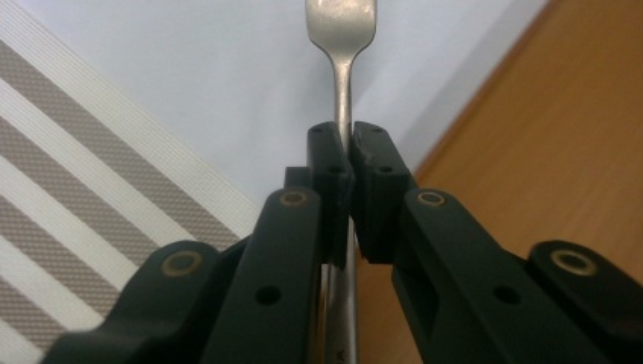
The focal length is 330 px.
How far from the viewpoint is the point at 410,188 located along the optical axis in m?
0.08

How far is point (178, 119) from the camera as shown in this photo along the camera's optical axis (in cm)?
13.6

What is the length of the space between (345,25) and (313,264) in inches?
3.35

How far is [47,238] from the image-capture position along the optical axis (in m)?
0.13

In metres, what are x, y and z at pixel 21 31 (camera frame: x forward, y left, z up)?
(0.133, 0.121, 0.061)

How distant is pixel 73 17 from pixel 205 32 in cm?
5.3

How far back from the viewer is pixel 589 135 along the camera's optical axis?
0.15m

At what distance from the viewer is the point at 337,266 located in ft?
0.30

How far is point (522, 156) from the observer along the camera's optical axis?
0.14m

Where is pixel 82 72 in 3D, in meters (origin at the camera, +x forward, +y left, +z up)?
(0.134, 0.098, 0.045)

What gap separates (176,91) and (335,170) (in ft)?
0.29

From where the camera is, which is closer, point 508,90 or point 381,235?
point 381,235

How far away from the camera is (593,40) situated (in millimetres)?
152

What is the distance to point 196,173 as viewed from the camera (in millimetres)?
135

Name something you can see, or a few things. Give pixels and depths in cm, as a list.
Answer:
- metal fork (341, 84): 11.1 cm

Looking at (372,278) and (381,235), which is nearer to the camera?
(381,235)

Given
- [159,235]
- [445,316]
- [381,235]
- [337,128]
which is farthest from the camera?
[159,235]
